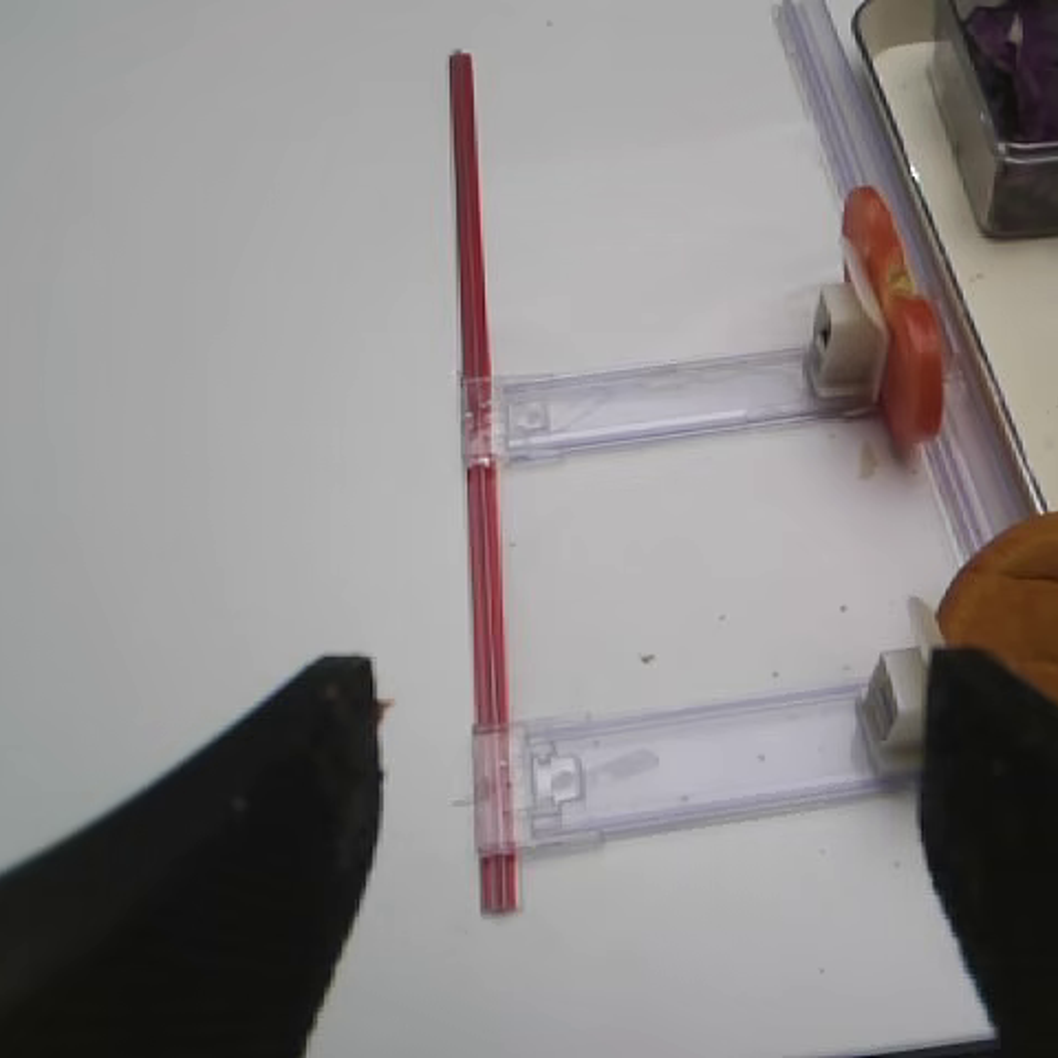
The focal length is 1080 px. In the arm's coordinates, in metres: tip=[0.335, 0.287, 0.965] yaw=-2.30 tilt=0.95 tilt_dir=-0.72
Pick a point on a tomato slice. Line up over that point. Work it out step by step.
Tomato slice: pixel (913, 380)
Going straight down, the gripper lands at: (653, 1001)
Error right in the picture ≈ 0.086 m
Error up in the picture ≈ 0.174 m
Picture right, in the arm's axes = (cos(yaw), sin(yaw)) = (cos(-2.30), sin(-2.30)) = (-0.666, -0.746)
Picture up, in the arm's axes = (-sin(yaw), cos(yaw)) = (0.746, -0.666)
Move = error right × picture right + error up × picture up = 0.086 × (-0.666, -0.746) + 0.174 × (0.746, -0.666) = (0.073, -0.180) m
Target = tip + move = (0.335, 0.287) + (0.073, -0.180) = (0.408, 0.107) m
Length of the move = √(0.073² + (-0.180)²) = 0.194 m
Lined up before the move (within 0.02 m)? 0.194 ≥ 0.02, so no
